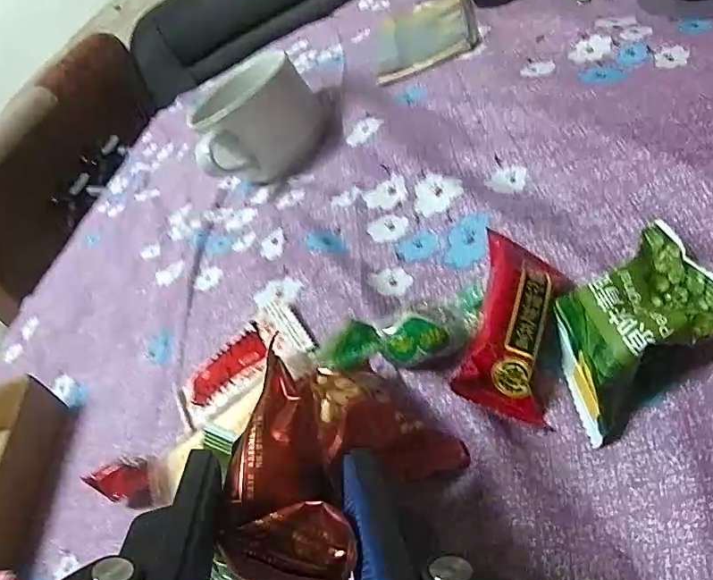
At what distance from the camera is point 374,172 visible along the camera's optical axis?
299 mm

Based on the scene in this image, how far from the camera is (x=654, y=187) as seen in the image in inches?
7.69

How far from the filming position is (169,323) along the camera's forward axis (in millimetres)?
318

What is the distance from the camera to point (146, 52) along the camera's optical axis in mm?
1499

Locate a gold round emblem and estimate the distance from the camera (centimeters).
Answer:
(511, 377), 16.4 centimeters

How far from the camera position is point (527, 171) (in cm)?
24.0

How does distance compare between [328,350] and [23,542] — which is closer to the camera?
[328,350]

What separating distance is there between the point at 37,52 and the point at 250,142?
203.9cm

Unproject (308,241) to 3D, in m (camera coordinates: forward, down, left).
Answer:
(0.287, -0.025, 0.025)

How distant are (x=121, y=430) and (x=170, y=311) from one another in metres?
0.083

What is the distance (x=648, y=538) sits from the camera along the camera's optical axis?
0.122 metres

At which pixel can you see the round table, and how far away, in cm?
(687, 150), 19.6 cm

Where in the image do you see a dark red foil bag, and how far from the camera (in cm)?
(294,525), 10.3 cm

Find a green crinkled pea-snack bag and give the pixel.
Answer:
(642, 338)

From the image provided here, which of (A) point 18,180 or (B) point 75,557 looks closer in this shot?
(B) point 75,557

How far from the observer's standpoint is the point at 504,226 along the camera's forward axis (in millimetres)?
222

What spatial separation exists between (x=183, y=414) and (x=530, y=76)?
0.879 feet

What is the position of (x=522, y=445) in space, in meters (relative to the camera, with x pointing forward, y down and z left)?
(0.162, 0.048, -0.053)

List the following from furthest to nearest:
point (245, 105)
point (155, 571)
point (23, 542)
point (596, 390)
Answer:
point (245, 105)
point (23, 542)
point (596, 390)
point (155, 571)

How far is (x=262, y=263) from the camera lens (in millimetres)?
304

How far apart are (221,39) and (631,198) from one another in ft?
4.884
